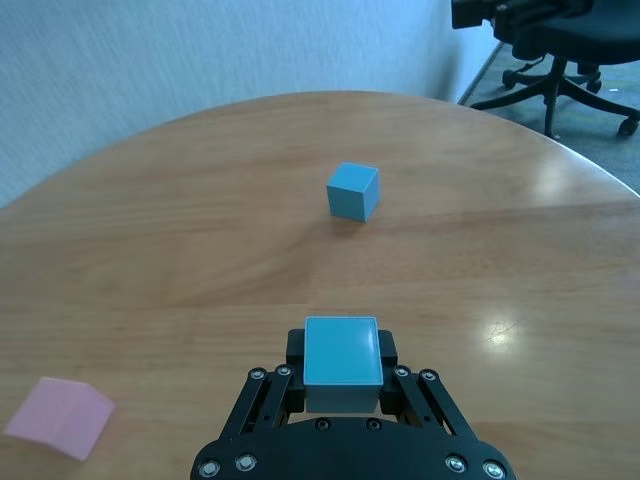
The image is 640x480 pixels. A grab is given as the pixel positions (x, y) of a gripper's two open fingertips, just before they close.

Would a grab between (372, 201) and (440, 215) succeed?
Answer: No

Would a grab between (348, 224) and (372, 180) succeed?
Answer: Yes

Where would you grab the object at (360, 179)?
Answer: [[325, 193], [387, 207]]

